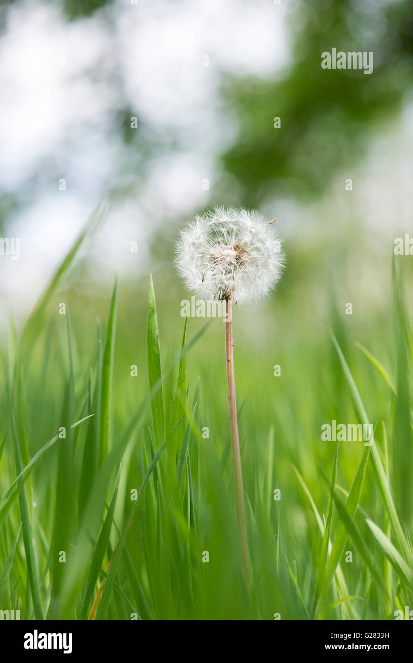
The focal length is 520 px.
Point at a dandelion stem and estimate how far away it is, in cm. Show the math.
Position in the image: (235, 441)
Edge pixels: (227, 298), (249, 589)
Span in pixels = sqrt((249 - 227)^2 + (589 - 298)^2) = 292 px
True span: about 12.3 cm
Depth = focal length * true span / span in pixels = 520 * 12.3 / 292 = 21.9 cm
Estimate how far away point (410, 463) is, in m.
0.277
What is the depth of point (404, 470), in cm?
27.8
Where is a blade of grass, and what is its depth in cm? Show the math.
Position in the image: (27, 537)
Edge pixels: (13, 418), (39, 618)
Span in pixels = sqrt((39 - 13)^2 + (618 - 418)^2) = 202 px
True span: about 9.5 cm
Depth = focal length * true span / span in pixels = 520 * 9.5 / 202 = 24.5 cm
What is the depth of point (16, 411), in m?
0.273
